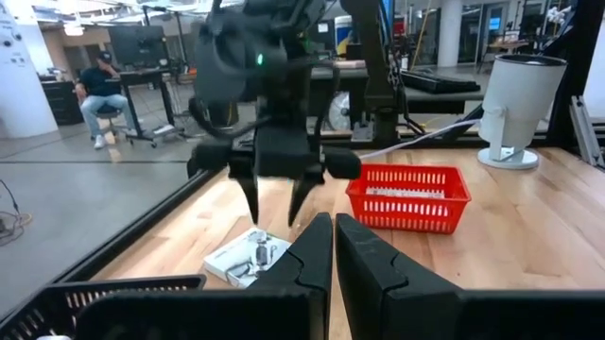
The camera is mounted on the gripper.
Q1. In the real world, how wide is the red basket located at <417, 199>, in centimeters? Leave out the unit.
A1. 15.1

